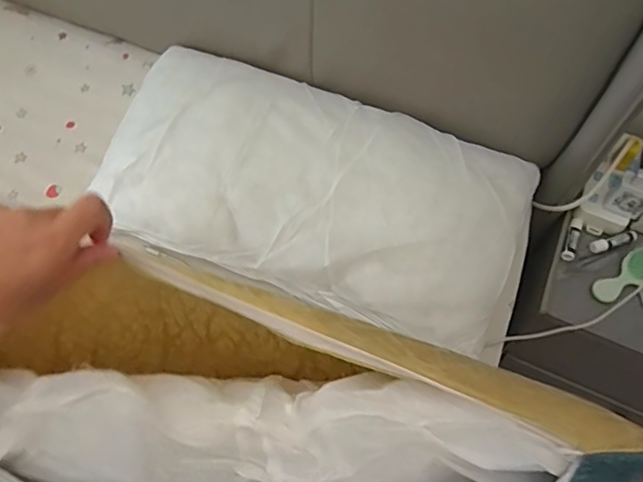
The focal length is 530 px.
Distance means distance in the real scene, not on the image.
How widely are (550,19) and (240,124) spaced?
14.94 inches

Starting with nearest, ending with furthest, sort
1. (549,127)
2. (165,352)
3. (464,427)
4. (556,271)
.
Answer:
(464,427), (165,352), (549,127), (556,271)

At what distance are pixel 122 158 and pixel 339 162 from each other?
0.280m

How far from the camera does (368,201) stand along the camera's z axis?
0.618 m

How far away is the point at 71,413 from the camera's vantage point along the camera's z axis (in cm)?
32.5

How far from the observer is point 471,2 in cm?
61.1

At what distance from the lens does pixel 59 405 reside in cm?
32.6

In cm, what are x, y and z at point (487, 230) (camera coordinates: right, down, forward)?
(19.5, -1.2, 62.0)

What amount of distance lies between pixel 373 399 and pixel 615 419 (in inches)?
5.82

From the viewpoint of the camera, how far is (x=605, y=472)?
0.297 metres

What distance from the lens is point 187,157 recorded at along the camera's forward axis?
65.1 centimetres

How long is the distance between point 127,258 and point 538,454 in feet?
0.955

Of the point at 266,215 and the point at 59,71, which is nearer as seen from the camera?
the point at 266,215

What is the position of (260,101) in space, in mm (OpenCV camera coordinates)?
(-78, -180, 684)

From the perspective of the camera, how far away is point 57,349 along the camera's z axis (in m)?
0.397

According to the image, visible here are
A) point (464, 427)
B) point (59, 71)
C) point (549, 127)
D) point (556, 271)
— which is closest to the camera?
point (464, 427)

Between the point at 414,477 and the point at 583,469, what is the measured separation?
0.095 meters

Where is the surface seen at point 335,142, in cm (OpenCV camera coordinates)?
(1.8, -12.2, 65.1)

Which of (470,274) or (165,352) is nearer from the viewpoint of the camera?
(165,352)

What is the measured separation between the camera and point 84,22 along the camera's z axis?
34.42 inches

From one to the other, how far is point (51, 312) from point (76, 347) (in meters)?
0.046

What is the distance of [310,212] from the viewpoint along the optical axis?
623 millimetres

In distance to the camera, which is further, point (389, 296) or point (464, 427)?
point (389, 296)
